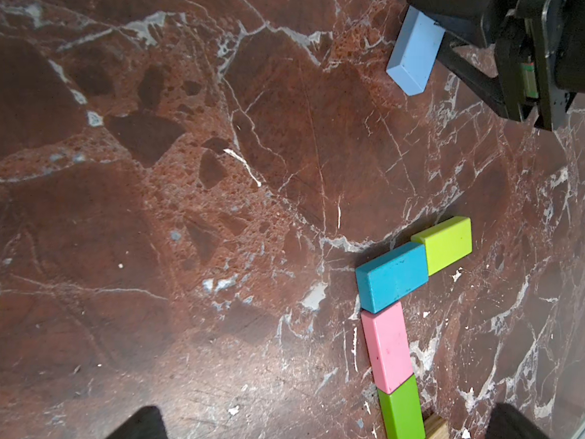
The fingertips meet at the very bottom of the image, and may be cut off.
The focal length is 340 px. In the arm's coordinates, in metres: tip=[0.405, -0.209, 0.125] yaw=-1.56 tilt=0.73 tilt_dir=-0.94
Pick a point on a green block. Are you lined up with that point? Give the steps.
Green block: pixel (400, 403)
Where the gripper would land if it went straight down: (205, 317)
Gap right in the image ≈ 0.141 m
Gap up in the image ≈ -0.087 m
Image right, in the arm's axes = (cos(yaw), sin(yaw)) = (cos(-1.56), sin(-1.56)) = (0.011, -1.000)
Image up, in the arm's axes = (-sin(yaw), cos(yaw)) = (1.000, 0.011)
Move = gap right × image right + gap up × image up = 0.141 × (0.011, -1.000) + (-0.087) × (1.000, 0.011) = (-0.085, -0.142) m
New position = tip + move = (0.405, -0.209) + (-0.085, -0.142) = (0.320, -0.351) m
Distance to move = √((-0.085)² + (-0.142)²) = 0.165 m
Lined up (within 0.02 m)? 0.165 ≥ 0.02, so no
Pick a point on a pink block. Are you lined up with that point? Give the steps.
Pink block: pixel (384, 324)
Where the gripper would land if it went straight down: (205, 317)
Gap right in the image ≈ 0.120 m
Gap up in the image ≈ -0.024 m
Image right, in the arm's axes = (cos(yaw), sin(yaw)) = (cos(-1.56), sin(-1.56)) = (0.011, -1.000)
Image up, in the arm's axes = (-sin(yaw), cos(yaw)) = (1.000, 0.011)
Move = gap right × image right + gap up × image up = 0.120 × (0.011, -1.000) + (-0.024) × (1.000, 0.011) = (-0.023, -0.120) m
New position = tip + move = (0.405, -0.209) + (-0.023, -0.120) = (0.382, -0.329) m
Distance to move = √((-0.023)² + (-0.120)²) = 0.122 m
Lined up (within 0.02 m)? 0.122 ≥ 0.02, so no
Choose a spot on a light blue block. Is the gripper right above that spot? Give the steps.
Light blue block: pixel (394, 274)
Where the gripper would land if it went straight down: (205, 317)
Gap right in the image ≈ 0.129 m
Gap up in the image ≈ 0.009 m
Image right, in the arm's axes = (cos(yaw), sin(yaw)) = (cos(-1.56), sin(-1.56)) = (0.011, -1.000)
Image up, in the arm's axes = (-sin(yaw), cos(yaw)) = (1.000, 0.011)
Move = gap right × image right + gap up × image up = 0.129 × (0.011, -1.000) + 0.009 × (1.000, 0.011) = (0.010, -0.129) m
New position = tip + move = (0.405, -0.209) + (0.010, -0.129) = (0.415, -0.338) m
Distance to move = √(0.010² + (-0.129)²) = 0.129 m
Lined up (within 0.02 m)? 0.129 ≥ 0.02, so no
